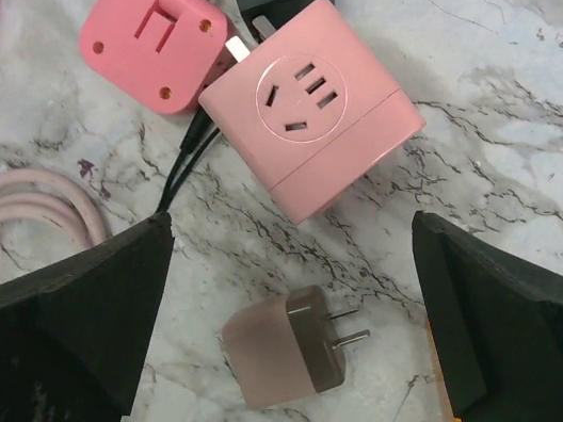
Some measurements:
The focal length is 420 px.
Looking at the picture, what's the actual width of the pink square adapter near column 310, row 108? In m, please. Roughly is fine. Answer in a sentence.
The real-world width of the pink square adapter near column 310, row 108 is close to 0.06 metres.
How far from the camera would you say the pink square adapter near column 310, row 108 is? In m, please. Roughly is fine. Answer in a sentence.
The pink square adapter near column 310, row 108 lies at roughly 0.15 metres from the camera.
